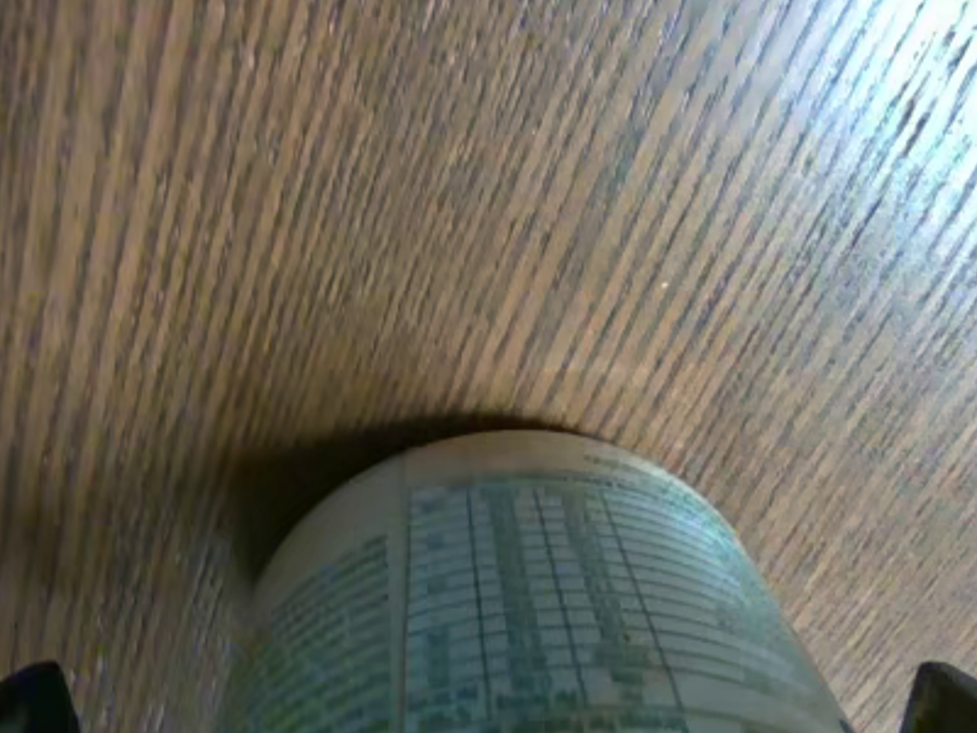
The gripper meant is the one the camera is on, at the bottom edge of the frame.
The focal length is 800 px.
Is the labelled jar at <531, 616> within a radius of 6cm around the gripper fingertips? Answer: yes
